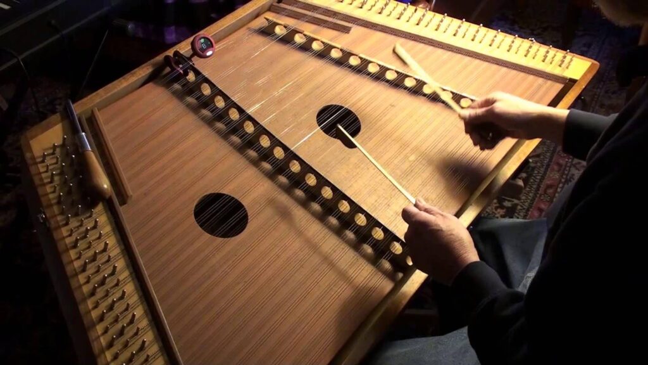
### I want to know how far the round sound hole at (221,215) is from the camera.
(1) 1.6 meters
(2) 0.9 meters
(1)

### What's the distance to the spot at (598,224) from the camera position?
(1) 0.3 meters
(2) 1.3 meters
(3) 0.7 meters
(2)

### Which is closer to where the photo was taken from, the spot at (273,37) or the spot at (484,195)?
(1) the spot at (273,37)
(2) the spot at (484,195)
(2)

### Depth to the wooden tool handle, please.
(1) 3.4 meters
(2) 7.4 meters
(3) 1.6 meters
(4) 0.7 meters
(3)

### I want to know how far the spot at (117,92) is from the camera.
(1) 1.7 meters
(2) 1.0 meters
(1)

